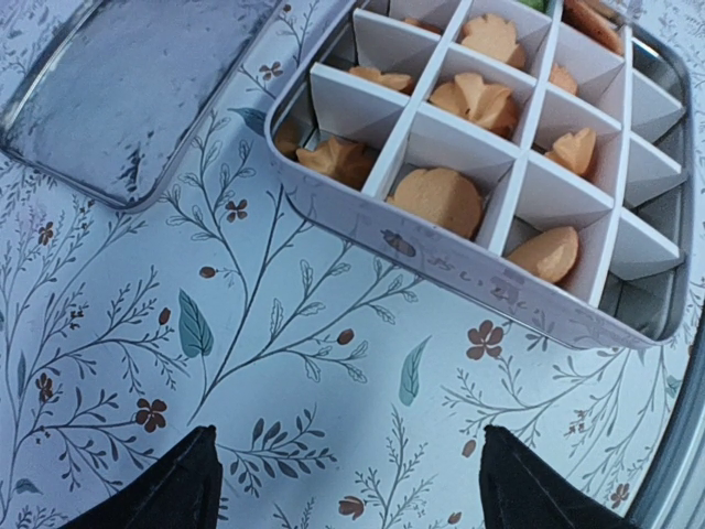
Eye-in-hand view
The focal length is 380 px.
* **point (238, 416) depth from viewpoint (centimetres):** 15.5
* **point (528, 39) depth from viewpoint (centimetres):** 16.1
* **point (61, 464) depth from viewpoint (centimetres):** 14.6
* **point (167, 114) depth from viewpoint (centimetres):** 18.6
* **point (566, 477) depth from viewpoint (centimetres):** 14.6
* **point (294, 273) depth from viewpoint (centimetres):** 16.9
